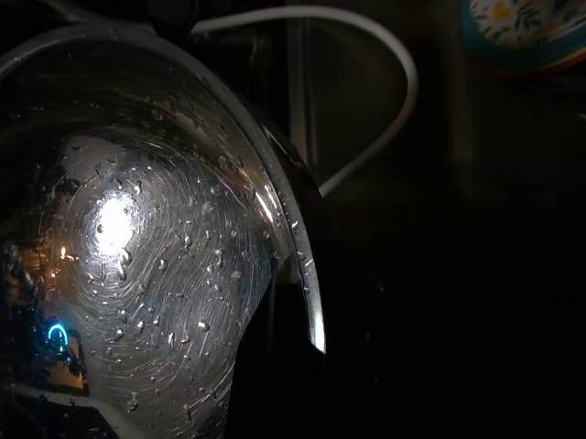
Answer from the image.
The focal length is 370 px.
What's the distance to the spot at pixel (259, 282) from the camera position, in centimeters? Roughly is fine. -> 13
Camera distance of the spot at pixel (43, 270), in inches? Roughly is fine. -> 6
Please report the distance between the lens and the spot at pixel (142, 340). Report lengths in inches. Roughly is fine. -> 6
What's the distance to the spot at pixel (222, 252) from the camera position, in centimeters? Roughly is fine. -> 14
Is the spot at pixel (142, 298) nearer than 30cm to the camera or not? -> yep
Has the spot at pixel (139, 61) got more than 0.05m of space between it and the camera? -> yep
